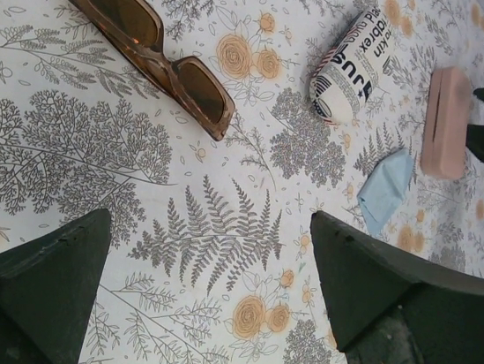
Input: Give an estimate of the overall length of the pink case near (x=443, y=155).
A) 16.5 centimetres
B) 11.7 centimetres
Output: A
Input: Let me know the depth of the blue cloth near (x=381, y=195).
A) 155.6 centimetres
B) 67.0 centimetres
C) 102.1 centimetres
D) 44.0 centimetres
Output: D
